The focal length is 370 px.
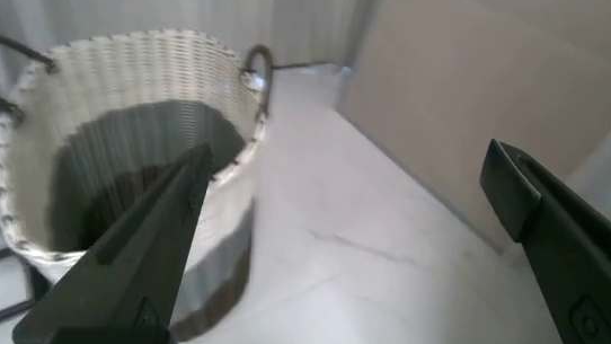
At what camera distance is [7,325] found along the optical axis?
681mm

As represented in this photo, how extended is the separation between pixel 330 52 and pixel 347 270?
0.97 m

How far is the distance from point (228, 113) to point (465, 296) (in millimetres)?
769

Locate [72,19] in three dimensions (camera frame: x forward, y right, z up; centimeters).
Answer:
(101.4, -64.7, 42.3)

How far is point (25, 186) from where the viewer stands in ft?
1.50

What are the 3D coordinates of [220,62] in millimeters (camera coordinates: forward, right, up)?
(714, -168, 214)

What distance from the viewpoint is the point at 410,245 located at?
104.8 cm

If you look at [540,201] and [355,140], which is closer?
[540,201]

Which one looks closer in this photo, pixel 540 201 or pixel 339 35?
pixel 540 201

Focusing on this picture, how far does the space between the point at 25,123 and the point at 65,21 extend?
686 millimetres

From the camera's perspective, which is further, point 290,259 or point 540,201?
point 290,259

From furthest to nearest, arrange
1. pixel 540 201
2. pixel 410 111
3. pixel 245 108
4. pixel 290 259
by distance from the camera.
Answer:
pixel 410 111, pixel 290 259, pixel 245 108, pixel 540 201

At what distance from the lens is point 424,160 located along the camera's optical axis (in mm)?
1109

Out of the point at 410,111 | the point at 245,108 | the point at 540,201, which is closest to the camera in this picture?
the point at 540,201

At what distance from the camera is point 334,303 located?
2.813ft

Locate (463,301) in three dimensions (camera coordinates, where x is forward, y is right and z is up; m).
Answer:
(0.948, 0.416, -0.342)

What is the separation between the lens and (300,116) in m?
1.36

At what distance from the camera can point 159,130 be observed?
0.79m

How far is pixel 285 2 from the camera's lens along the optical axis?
1.27 meters

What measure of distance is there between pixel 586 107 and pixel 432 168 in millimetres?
423

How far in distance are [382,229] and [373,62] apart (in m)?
0.56

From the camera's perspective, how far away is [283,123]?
4.320ft

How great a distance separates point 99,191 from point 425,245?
0.85 metres
